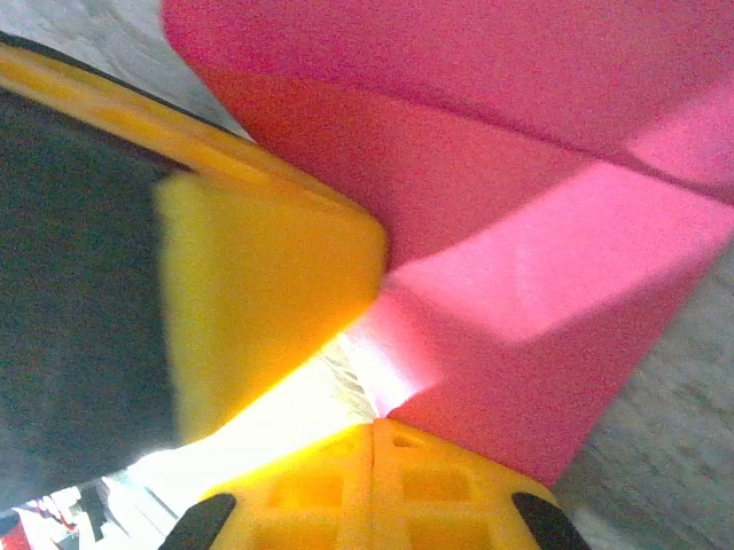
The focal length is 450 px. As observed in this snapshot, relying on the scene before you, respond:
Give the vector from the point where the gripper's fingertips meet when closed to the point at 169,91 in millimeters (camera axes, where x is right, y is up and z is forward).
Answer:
(-47, 78, 9)

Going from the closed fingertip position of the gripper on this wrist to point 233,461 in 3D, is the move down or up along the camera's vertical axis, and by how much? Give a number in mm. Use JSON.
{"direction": "down", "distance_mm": 26}

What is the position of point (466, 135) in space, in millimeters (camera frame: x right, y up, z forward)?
(14, 20, 63)

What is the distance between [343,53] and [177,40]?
4.4cm

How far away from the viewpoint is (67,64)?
0.07 meters

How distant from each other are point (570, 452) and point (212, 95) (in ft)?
0.31

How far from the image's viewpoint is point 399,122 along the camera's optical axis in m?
0.07

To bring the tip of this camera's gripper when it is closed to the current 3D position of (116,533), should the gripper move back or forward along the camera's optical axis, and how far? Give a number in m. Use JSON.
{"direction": "forward", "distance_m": 0.205}

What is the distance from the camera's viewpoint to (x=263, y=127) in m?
0.08

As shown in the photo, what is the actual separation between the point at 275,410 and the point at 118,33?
0.10 metres

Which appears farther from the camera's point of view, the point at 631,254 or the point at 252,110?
the point at 252,110

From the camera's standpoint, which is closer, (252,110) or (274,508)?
(274,508)

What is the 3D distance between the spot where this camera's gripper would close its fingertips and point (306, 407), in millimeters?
23

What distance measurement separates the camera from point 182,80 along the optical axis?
9.8cm

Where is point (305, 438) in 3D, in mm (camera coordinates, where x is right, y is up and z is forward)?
(-16, -42, 115)

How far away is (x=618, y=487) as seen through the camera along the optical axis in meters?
0.07

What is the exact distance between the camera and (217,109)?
0.09m

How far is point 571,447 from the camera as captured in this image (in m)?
0.07

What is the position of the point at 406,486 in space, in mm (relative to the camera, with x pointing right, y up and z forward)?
(6, -34, 71)

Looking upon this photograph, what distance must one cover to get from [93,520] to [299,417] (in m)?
0.28

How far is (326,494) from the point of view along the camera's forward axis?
0.07m

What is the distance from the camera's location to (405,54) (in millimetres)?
65

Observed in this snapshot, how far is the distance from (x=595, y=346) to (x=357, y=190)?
44 millimetres

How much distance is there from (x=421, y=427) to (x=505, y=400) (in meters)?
0.02

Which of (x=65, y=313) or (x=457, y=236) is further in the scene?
(x=457, y=236)
